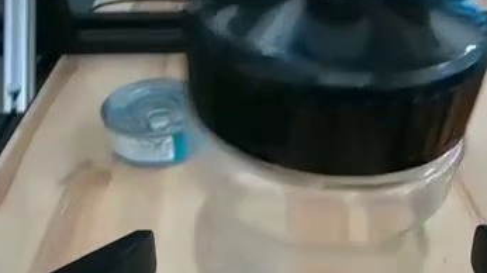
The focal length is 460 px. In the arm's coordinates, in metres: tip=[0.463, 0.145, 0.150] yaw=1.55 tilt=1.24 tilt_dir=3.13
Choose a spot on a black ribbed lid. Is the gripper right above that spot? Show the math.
Black ribbed lid: pixel (335, 71)
Spot straight below the gripper: (326, 252)
Offset right in the image ≈ 0.000 m
Offset up in the image ≈ 0.000 m
Image right, in the arm's axes = (cos(yaw), sin(yaw)) = (cos(1.55), sin(1.55)) = (0.021, 1.000)
Image up, in the arm's axes = (-sin(yaw), cos(yaw)) = (-1.000, 0.021)
Move = offset right × image right + offset up × image up = 0.000 × (0.021, 1.000) + 0.000 × (-1.000, 0.021) = (0.000, 0.000) m
New position = tip + move = (0.463, 0.145) + (0.000, 0.000) = (0.463, 0.145) m
Length of the move = √(0.000² + 0.000²) = 0.000 m
Lined up (within 0.02 m)? 0.000 < 0.02, so yes
